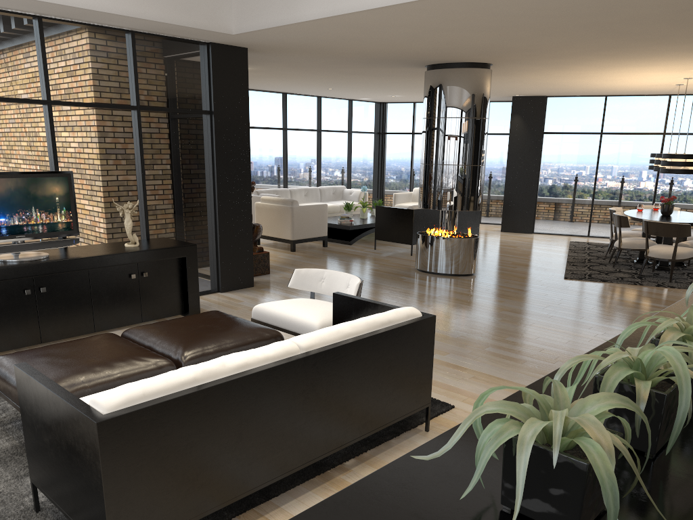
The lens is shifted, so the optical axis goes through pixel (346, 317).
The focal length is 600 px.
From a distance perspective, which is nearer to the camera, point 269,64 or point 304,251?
point 269,64

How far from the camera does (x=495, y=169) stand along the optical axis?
13746 mm

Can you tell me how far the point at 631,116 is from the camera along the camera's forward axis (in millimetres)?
11458

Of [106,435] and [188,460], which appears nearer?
[106,435]

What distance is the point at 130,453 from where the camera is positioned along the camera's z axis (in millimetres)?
2204

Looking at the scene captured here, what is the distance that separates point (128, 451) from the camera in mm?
2198

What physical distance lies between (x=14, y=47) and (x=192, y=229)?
2.37 m

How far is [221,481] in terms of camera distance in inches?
101

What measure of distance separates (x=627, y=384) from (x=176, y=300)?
17.2ft

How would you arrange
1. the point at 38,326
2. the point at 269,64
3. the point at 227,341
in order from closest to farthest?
the point at 227,341 < the point at 38,326 < the point at 269,64

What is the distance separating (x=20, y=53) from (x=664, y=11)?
530cm

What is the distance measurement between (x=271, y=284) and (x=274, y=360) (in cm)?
493

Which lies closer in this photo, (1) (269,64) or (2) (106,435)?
(2) (106,435)

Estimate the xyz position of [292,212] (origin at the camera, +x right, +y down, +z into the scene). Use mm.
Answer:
(-877, -1712, 9742)

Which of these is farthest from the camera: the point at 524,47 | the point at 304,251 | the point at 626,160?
the point at 626,160

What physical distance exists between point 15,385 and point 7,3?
3354 mm

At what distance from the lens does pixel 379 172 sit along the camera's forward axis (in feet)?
48.1

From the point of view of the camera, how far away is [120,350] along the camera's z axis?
3.62 metres

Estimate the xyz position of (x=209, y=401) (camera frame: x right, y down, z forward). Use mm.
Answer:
(-555, 343, 2422)

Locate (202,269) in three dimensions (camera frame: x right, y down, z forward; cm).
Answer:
(-168, -56, 694)

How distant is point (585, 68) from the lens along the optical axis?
7812 mm

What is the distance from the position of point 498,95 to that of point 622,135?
253cm

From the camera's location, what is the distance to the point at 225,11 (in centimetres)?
578
